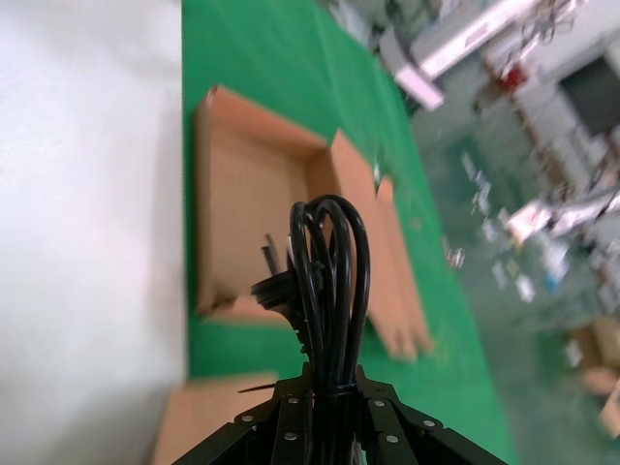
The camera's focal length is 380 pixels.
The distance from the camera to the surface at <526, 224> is 12.0 feet.
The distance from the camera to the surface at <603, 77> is 17.7 feet.
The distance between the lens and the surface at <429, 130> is 11.1 feet.
